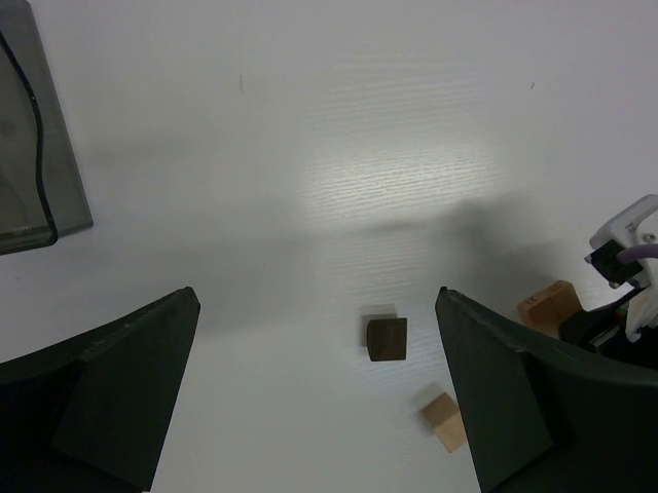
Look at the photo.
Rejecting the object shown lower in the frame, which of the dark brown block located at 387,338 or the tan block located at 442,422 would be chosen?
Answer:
the dark brown block
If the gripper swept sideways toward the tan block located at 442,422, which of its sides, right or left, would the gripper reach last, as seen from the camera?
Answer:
right
